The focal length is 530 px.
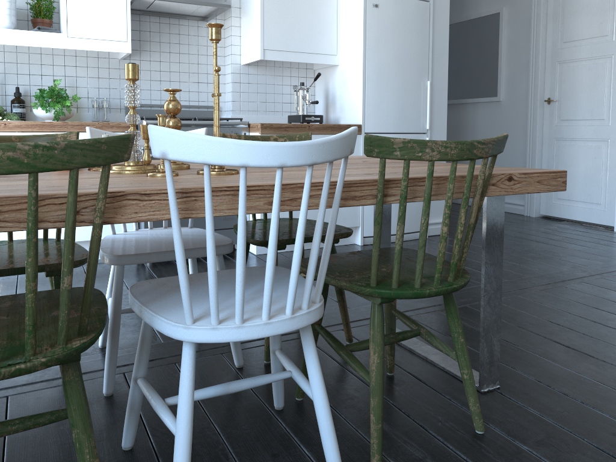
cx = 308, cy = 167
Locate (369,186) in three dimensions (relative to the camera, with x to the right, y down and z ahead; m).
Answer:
(0.15, 0.05, 1.26)

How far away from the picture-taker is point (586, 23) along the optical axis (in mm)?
4708

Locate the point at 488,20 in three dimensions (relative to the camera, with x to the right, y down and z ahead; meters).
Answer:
(1.91, -1.56, 5.61)

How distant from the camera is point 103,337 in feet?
6.59

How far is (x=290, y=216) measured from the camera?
233cm

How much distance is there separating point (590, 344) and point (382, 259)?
42.5 inches

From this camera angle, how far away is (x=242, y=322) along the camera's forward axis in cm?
107

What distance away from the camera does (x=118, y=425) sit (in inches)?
58.9

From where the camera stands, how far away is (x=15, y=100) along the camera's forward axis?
343 centimetres

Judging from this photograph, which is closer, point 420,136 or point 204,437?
point 204,437

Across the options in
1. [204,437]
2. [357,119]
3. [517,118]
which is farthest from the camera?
[517,118]

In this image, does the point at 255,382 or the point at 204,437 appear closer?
the point at 255,382

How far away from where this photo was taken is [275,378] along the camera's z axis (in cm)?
135

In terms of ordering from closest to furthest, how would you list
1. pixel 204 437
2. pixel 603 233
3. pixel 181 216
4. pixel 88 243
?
pixel 181 216 < pixel 204 437 < pixel 88 243 < pixel 603 233

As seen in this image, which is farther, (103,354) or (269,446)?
(103,354)

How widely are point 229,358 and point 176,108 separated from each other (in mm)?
942

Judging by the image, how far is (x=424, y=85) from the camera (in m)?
4.01

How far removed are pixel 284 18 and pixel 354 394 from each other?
2791 mm

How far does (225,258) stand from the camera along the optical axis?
11.3 ft

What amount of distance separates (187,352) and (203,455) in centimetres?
44

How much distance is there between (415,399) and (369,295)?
1.80 ft

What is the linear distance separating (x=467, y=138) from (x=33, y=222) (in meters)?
5.59

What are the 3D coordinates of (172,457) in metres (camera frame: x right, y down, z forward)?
(-0.35, 0.74, 1.35)
